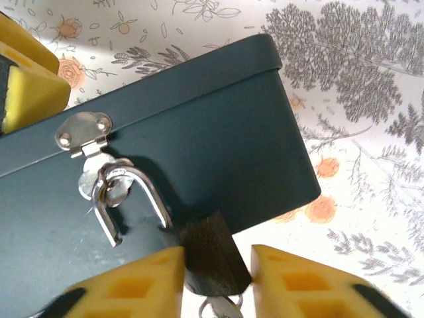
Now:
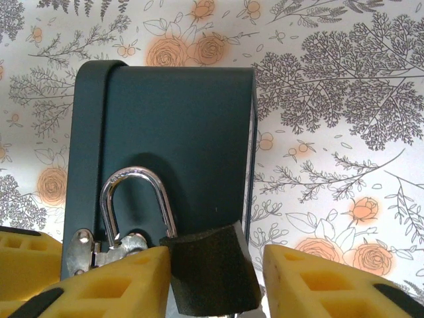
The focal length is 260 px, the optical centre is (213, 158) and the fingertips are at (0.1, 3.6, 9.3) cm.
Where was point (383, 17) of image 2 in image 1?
[391, 12]
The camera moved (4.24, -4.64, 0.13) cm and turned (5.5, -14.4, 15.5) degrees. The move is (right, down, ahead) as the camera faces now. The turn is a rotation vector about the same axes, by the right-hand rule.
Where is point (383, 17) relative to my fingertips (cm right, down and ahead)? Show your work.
In image 1: (391, 12)
Lens distortion: small
Without the rotation = (391, 12) rotated by (-5.5, 14.4, -15.5) degrees = (437, -40)
Disparity in y = -40 − 17 = -57 px
Pixels from centre = -40 − 158 = -198 px
Depth = (focal length × move down − pixels from centre × move ahead) / disparity = (260 × (-4.64) − (-198) × 0.13) / (-57) = (-1206.4 − (-25.74)) / (-57) = -1180.66 / (-57) = 20.7 cm
Right of the camera ≈ 13.8 cm
Down from the camera ≈ -11.4 cm
From the fingertips = (right, down, depth) − fingertips = (13.8, -11.4, 20.7) − (0.1, 3.6, 9.3) = (13.7, -15.0, 11.4) cm
If I closed now, would that point be between the fingertips? no
